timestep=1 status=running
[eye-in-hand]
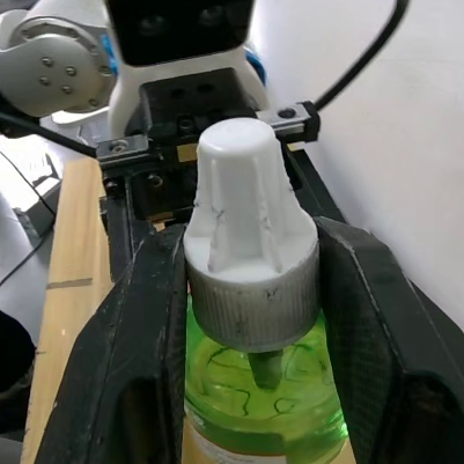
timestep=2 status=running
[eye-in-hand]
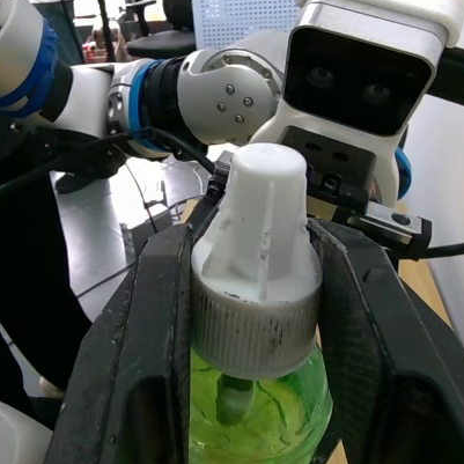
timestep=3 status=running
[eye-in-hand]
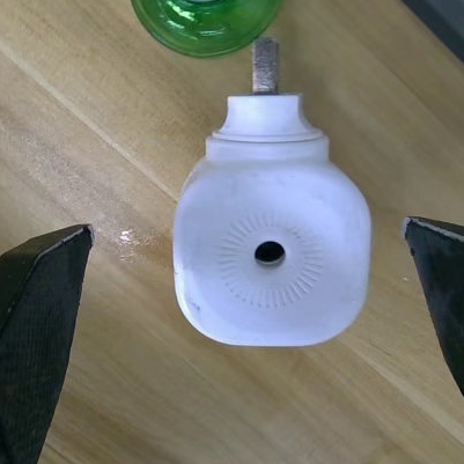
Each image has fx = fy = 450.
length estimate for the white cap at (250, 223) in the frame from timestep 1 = 4.6cm
